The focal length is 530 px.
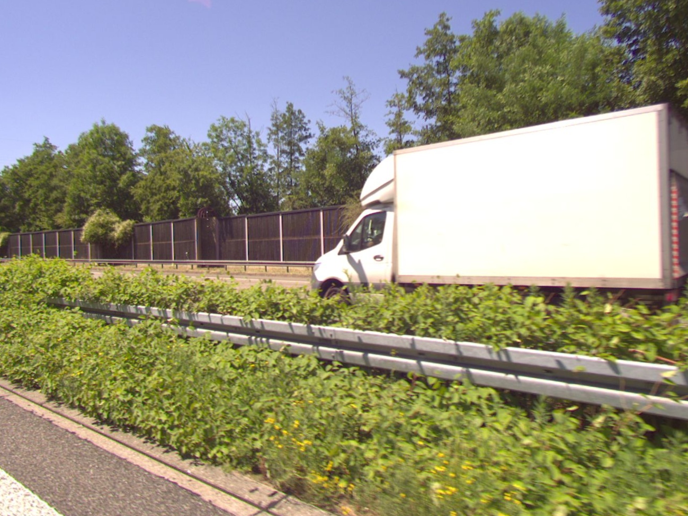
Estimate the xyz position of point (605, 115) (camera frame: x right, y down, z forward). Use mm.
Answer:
(3555, -1897, 7299)

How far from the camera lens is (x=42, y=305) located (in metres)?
8.38

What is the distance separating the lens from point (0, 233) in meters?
70.0

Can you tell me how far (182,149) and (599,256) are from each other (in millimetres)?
45246

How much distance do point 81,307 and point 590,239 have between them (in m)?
7.52

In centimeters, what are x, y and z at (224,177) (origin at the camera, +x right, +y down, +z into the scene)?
(-925, -605, 4023)

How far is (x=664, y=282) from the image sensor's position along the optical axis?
22.8ft

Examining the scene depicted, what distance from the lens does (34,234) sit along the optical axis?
68.9m

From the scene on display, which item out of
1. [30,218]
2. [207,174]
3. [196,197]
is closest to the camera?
[207,174]

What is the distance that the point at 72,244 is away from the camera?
55.0 m

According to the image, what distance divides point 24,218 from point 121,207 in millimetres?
31721

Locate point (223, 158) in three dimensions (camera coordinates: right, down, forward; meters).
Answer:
(-9.03, -7.19, 38.85)

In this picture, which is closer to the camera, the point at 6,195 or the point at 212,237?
the point at 212,237

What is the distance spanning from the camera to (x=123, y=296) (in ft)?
23.5

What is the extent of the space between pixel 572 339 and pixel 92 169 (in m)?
55.1

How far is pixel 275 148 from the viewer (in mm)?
44793

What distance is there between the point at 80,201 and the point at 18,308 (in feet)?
178

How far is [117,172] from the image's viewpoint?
50781 millimetres

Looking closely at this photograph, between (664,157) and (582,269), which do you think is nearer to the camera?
(664,157)

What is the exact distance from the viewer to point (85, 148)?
2066 inches

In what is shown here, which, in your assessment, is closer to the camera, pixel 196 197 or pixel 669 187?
pixel 669 187

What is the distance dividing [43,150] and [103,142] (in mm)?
18225

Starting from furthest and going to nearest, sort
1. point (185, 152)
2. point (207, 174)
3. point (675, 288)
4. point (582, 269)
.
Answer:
1. point (185, 152)
2. point (207, 174)
3. point (582, 269)
4. point (675, 288)
